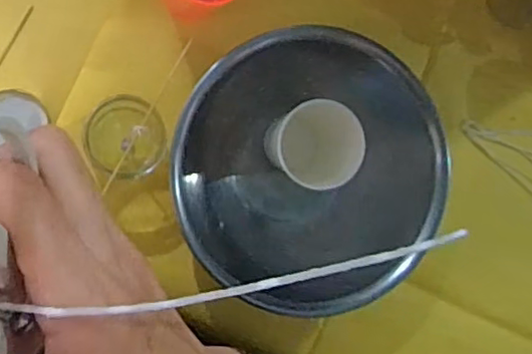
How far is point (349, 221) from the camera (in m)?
0.524
